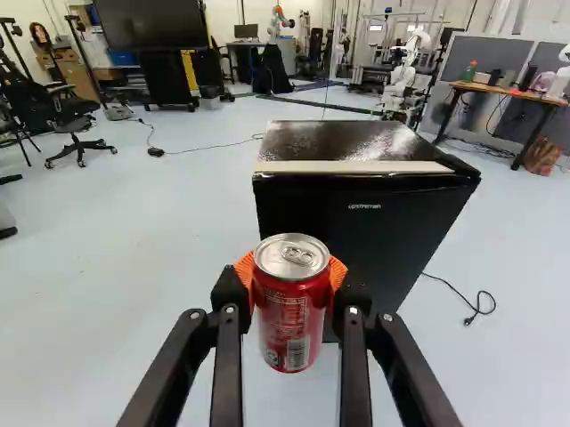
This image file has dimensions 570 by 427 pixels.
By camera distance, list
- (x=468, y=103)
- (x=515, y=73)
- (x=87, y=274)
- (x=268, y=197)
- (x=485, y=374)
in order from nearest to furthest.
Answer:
(x=268, y=197)
(x=485, y=374)
(x=87, y=274)
(x=515, y=73)
(x=468, y=103)

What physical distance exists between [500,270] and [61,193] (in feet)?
10.859

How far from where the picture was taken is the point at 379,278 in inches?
25.21

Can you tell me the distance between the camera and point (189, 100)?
3847 mm

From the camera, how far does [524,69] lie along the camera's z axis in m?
2.242

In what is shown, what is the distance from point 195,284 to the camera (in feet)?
3.671

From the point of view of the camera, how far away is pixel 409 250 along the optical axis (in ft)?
1.829

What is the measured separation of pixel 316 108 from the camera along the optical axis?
4.275m

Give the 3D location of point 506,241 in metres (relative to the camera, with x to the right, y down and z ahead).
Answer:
(1.460, 0.116, 1.433)

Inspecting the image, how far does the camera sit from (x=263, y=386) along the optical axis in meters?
0.795

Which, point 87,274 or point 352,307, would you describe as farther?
point 87,274

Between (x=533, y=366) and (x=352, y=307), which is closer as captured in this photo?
(x=352, y=307)

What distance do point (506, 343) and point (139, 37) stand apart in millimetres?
5131

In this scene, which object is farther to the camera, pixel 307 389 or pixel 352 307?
pixel 307 389

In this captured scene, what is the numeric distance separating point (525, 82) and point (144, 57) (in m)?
5.189

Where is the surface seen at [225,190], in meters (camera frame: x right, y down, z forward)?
(-0.581, -0.288, 1.831)

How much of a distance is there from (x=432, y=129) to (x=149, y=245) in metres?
3.828

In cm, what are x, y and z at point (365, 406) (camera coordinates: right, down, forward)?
(2.8, 7.0, 8.1)

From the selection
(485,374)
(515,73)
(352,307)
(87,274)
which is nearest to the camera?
(352,307)

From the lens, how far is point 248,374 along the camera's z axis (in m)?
0.824

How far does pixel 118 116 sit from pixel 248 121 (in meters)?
2.104

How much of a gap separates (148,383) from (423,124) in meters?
4.063

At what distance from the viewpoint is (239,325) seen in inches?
4.66
